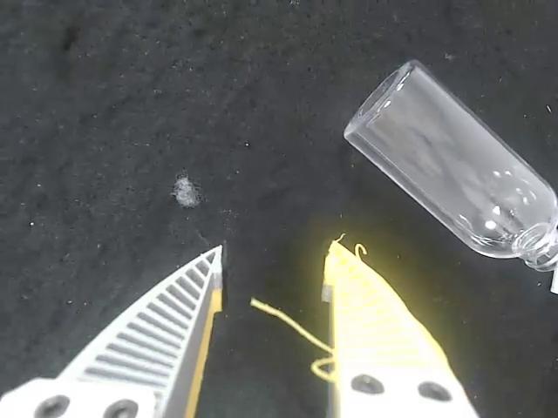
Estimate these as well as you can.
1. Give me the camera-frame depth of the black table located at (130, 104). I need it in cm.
Looks like 16.4 centimeters.
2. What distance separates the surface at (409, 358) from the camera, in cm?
8.3 centimeters from the camera.
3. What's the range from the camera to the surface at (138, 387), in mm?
Approximately 77 millimeters.
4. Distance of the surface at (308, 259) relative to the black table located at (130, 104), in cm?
10.0 centimeters
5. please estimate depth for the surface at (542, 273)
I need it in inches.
Maybe 7.9 inches.
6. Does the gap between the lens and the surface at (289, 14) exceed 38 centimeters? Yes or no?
No
